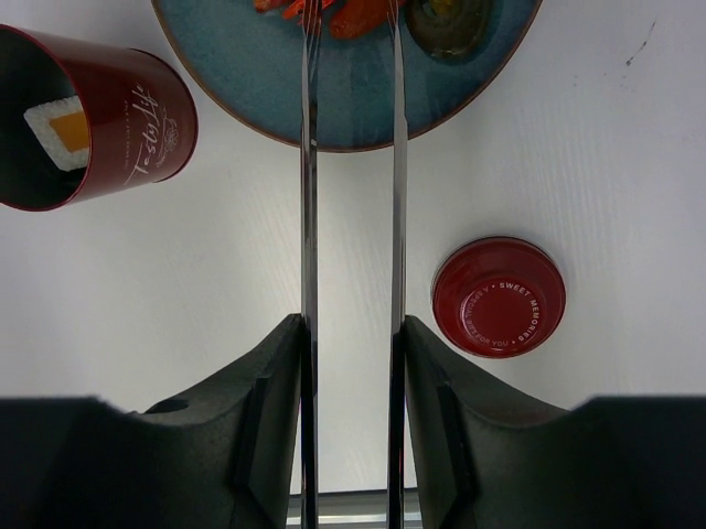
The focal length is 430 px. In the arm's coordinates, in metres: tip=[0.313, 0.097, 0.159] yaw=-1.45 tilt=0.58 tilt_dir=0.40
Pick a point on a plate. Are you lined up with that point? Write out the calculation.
Plate: at (238, 52)
Where the gripper would land: (394, 230)
Error right in the image ≈ -0.090 m
Error up in the image ≈ 0.108 m
Image right, in the arm's axes = (cos(yaw), sin(yaw)) = (cos(-1.45), sin(-1.45)) = (0.121, -0.993)
Image up, in the arm's axes = (-sin(yaw), cos(yaw)) = (0.993, 0.121)
Move = error right × image right + error up × image up = -0.090 × (0.121, -0.993) + 0.108 × (0.993, 0.121) = (0.096, 0.102) m
New position = tip + move = (0.313, 0.097) + (0.096, 0.102) = (0.409, 0.199) m
Distance to move = √(0.096² + 0.102²) = 0.140 m
Lined up (within 0.02 m)? 0.140 ≥ 0.02, so no
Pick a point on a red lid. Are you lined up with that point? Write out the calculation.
Red lid: at (499, 298)
Where the gripper would land: (394, 230)
Error right in the image ≈ 0.067 m
Error up in the image ≈ -0.035 m
Image right, in the arm's axes = (cos(yaw), sin(yaw)) = (cos(-1.45), sin(-1.45)) = (0.121, -0.993)
Image up, in the arm's axes = (-sin(yaw), cos(yaw)) = (0.993, 0.121)
Move = error right × image right + error up × image up = 0.067 × (0.121, -0.993) + (-0.035) × (0.993, 0.121) = (-0.027, -0.071) m
New position = tip + move = (0.313, 0.097) + (-0.027, -0.071) = (0.286, 0.026) m
Distance to move = √((-0.027)² + (-0.071)²) = 0.076 m
Lined up (within 0.02 m)? 0.076 ≥ 0.02, so no
